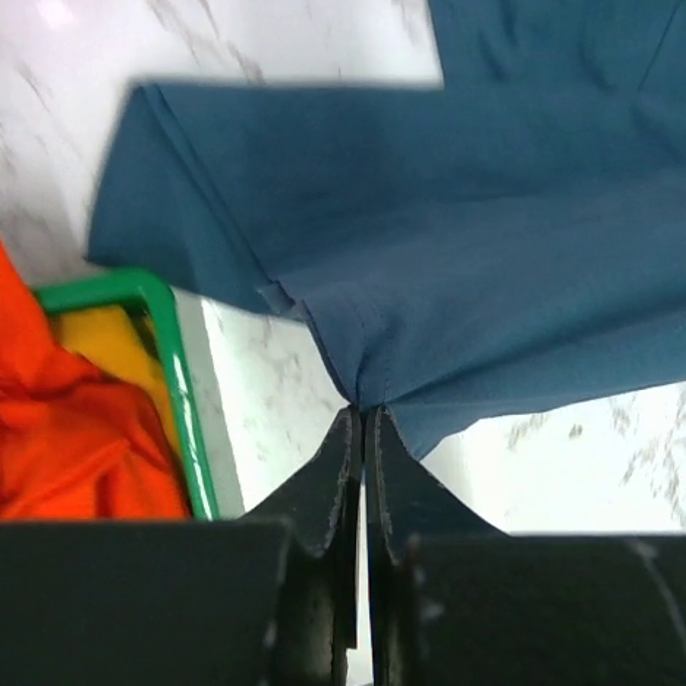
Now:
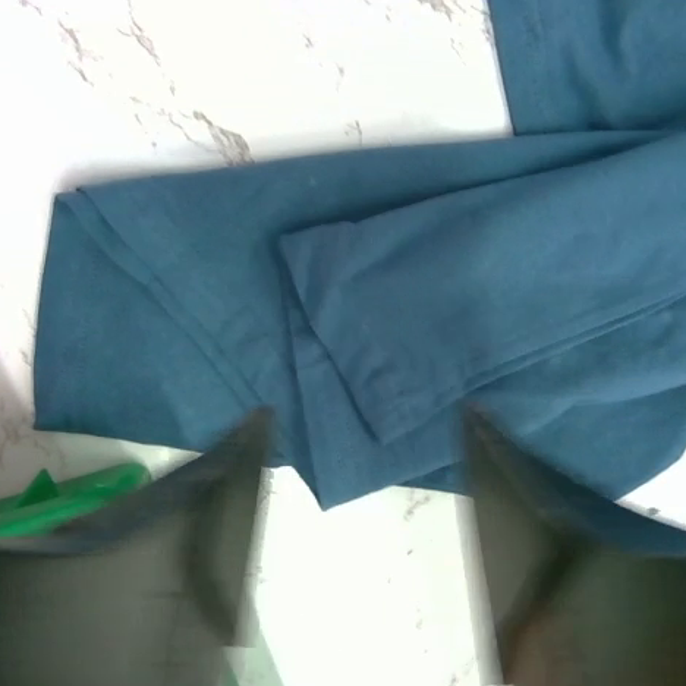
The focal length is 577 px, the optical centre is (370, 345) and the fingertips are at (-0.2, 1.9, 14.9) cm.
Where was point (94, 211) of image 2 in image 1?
[159, 96]
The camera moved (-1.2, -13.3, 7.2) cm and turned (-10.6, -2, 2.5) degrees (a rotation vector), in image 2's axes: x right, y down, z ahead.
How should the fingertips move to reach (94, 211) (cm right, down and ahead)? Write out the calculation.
Match in image 1: (159, 96)
Lens distortion: small
Without the rotation = (159, 96) rotated by (10.6, 2, -2.5) degrees = (147, -28)
Shift in y = -28 − 211 = -239 px
Pixels from centre = -28 − 345 = -373 px
Depth = (focal length × move down − pixels from centre × move ahead) / shift = (577 × (-13.3) − (-373) × 7.2) / (-239) = (-7674.1 − (-2685.6)) / (-239) = -4988.5 / (-239) = 20.9 cm
Right of the camera ≈ -10.1 cm
Down from the camera ≈ -4.9 cm
Offset = (right, down, depth) − fingertips = (-10.1, -4.9, 20.9) − (-0.2, 1.9, 14.9) = (-9.9, -6.8, 6.0) cm
Between the fingers? no
